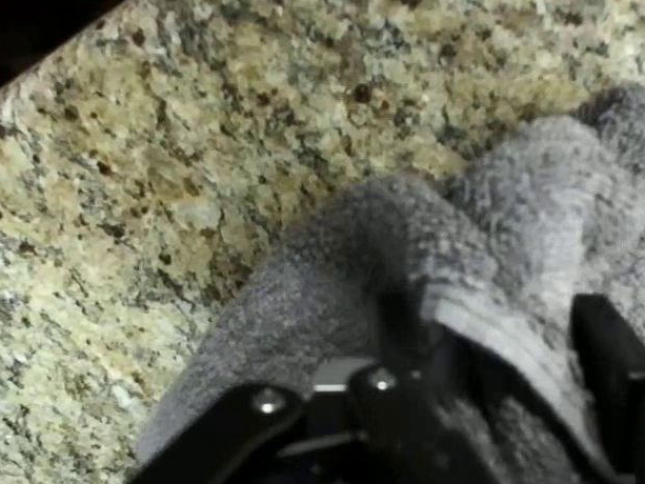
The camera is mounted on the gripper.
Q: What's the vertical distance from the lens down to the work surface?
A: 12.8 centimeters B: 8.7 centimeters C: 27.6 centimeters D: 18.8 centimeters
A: C
